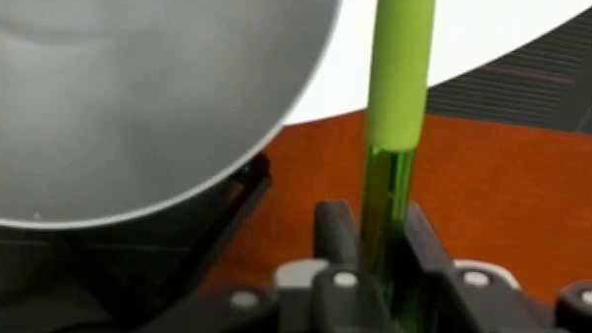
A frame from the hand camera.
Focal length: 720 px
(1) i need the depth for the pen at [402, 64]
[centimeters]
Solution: 12.7 cm
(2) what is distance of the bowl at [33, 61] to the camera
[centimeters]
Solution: 25.6 cm
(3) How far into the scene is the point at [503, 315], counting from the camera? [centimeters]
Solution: 11.8 cm
